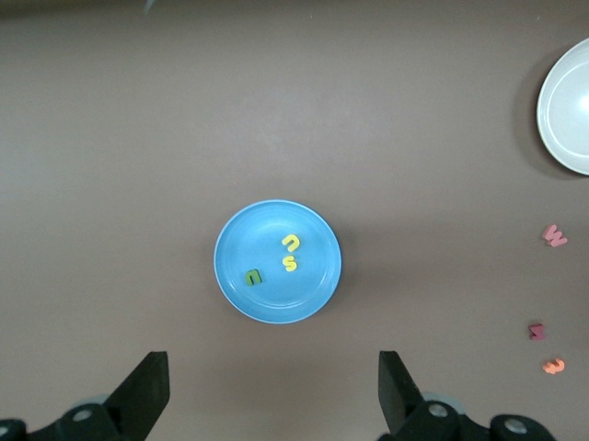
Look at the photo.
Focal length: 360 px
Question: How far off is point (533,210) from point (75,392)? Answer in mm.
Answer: The Euclidean distance from point (75,392) to point (533,210) measures 828 mm.

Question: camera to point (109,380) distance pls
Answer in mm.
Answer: In camera coordinates, point (109,380) has a depth of 619 mm.

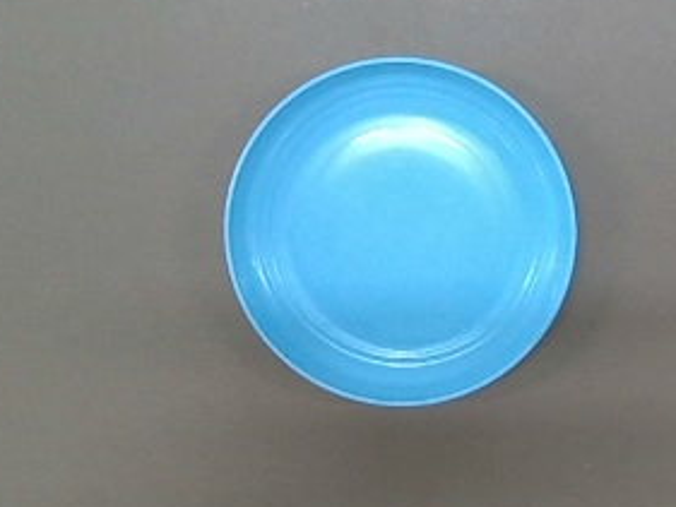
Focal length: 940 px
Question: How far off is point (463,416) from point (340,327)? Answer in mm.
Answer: The Euclidean distance from point (340,327) to point (463,416) measures 91 mm.

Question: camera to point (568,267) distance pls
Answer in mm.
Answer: In camera coordinates, point (568,267) has a depth of 512 mm.

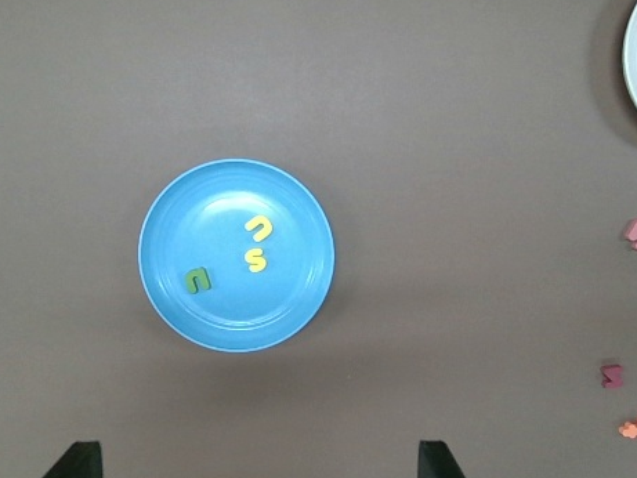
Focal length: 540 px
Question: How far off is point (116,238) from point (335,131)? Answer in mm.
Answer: The Euclidean distance from point (335,131) to point (116,238) measures 253 mm.

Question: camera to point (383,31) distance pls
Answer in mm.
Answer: In camera coordinates, point (383,31) has a depth of 550 mm.

